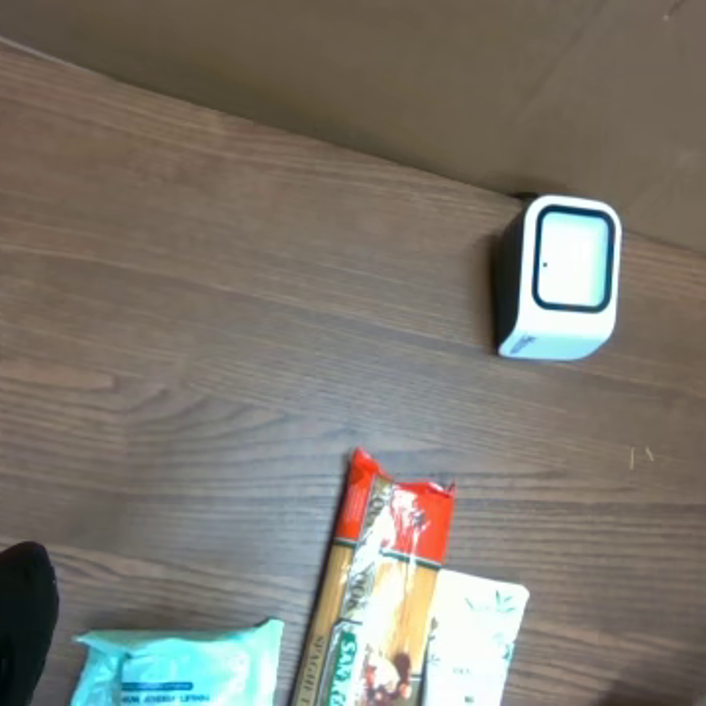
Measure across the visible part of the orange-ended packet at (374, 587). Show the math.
Actual size ≈ 8.0 cm
Edges: (324, 576), (431, 600)
Size in pixels = √((431 − 324)² + (600 − 576)²) = 110 px
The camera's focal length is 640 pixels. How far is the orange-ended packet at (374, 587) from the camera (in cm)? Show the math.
Distance = focal length × actual size ÷ size in pixels = 640 × 8.0 ÷ 110 = 46.5 cm
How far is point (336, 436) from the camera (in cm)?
50.7
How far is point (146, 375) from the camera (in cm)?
48.4
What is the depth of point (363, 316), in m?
0.543
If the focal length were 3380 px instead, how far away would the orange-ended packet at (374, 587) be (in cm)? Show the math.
Distance = focal length × actual size ÷ size in pixels = 3380 × 8.0 ÷ 110 = 245.8 cm
